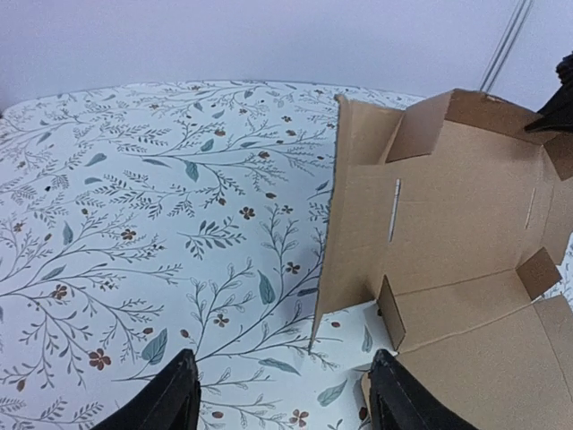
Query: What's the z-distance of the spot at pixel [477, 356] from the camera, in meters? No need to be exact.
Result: 0.25 m
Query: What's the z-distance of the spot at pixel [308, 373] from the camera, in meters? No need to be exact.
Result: 0.23 m
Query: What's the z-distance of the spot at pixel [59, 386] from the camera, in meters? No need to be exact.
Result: 0.17 m
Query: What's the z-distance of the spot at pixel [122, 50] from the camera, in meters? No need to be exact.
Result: 0.42 m
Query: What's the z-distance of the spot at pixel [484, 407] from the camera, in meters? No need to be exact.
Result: 0.22 m
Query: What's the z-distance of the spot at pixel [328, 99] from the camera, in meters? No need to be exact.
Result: 0.55 m
